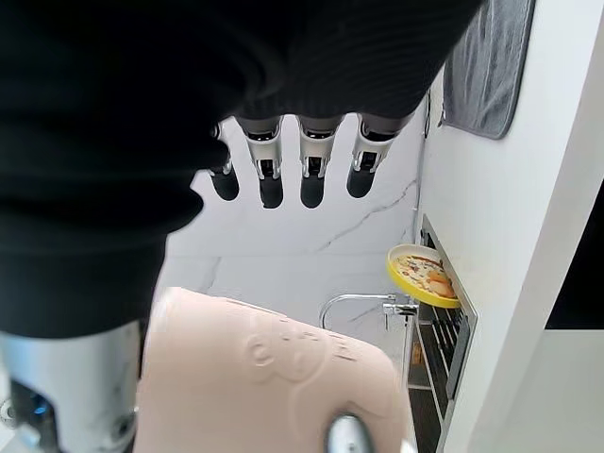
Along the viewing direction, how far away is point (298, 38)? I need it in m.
I'd estimate 0.06 m.
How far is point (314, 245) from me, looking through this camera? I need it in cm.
Point (314, 245) sits about 101 cm away.
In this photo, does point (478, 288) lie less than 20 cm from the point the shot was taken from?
Nope.
